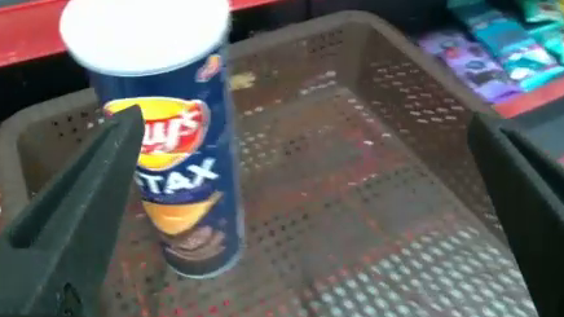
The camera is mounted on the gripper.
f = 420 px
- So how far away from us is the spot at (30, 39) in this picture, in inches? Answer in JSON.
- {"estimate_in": 12.3}
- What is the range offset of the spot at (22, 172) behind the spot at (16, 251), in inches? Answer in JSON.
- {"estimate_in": 8.8}
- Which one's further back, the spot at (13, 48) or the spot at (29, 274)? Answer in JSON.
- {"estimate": "spot at (13, 48)"}
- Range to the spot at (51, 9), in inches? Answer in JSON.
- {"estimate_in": 12.1}
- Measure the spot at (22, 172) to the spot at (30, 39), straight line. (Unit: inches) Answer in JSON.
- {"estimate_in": 4.0}
